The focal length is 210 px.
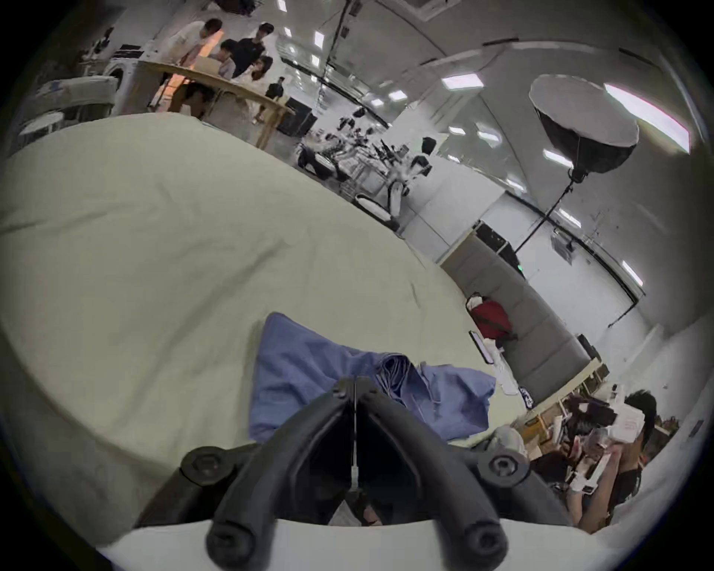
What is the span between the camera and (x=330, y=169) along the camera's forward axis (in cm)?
338.8

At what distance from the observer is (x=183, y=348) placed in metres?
0.15

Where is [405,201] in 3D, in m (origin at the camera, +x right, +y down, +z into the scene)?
(0.926, -1.634, 3.816)

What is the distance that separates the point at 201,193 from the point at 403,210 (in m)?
3.85

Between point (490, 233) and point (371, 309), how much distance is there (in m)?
4.70

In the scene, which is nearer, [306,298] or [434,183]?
[306,298]

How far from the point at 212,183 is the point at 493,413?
35.83 inches

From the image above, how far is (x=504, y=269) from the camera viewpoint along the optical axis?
3.392 feet

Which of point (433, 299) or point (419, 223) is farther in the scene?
point (419, 223)

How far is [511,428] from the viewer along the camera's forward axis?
1.181ft

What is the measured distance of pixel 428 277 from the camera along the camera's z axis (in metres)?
0.97

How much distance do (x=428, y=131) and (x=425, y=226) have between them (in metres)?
3.83

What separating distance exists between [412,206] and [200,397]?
4003mm

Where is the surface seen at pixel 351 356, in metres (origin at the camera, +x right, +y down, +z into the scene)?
(-0.008, 0.090, 0.261)

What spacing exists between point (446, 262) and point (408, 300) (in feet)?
3.37

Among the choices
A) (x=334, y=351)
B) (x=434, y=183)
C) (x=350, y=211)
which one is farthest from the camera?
(x=434, y=183)

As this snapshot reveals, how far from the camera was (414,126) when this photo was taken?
4692 millimetres

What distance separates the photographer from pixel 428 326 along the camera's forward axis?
539 millimetres

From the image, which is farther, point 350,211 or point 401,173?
point 401,173

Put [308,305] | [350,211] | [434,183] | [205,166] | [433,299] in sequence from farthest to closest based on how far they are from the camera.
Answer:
[434,183] → [350,211] → [433,299] → [205,166] → [308,305]

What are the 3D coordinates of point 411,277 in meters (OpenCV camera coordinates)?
(0.201, -0.032, 0.772)

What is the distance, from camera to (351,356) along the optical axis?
0.26 metres

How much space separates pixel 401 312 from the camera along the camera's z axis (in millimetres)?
497
